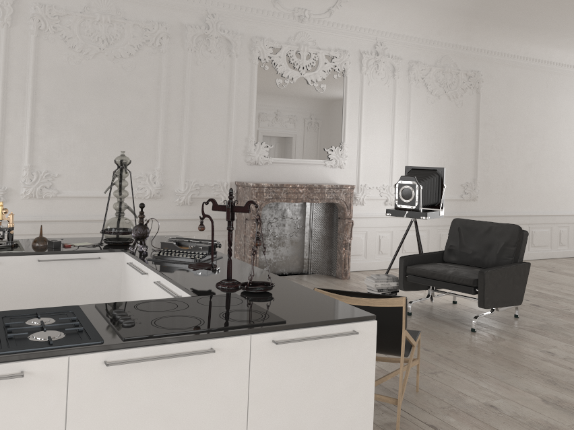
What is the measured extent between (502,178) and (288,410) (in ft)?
27.4

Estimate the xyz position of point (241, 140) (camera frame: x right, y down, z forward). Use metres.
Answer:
(-0.58, -0.94, 7.54)

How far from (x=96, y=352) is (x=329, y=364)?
907mm

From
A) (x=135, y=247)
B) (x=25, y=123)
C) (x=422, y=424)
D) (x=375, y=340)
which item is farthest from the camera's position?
(x=25, y=123)

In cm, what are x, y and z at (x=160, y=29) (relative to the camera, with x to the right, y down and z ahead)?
(-150, -217, 685)

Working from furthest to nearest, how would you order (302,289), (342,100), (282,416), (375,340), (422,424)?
(342,100) > (422,424) > (302,289) > (375,340) > (282,416)

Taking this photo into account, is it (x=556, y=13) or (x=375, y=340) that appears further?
(x=556, y=13)

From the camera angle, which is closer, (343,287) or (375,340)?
(375,340)

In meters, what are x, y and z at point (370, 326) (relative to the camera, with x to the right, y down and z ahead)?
(0.35, 0.46, 2.52)

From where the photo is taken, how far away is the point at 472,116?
9375mm

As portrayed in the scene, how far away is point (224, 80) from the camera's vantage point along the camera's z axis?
289 inches

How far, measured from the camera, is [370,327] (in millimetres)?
2519

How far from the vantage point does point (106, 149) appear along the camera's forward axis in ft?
22.2

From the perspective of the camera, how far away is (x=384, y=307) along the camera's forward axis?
3503mm

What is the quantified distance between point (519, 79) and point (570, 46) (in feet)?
4.06

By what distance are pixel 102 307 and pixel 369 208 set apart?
6411mm

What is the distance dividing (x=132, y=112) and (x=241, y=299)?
4.71 metres

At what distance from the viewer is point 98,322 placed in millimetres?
2281

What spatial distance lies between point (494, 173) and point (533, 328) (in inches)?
172

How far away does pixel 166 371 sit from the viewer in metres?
2.12

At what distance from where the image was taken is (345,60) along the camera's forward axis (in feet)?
26.6

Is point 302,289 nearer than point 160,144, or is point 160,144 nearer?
point 302,289

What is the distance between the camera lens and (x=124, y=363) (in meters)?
2.01
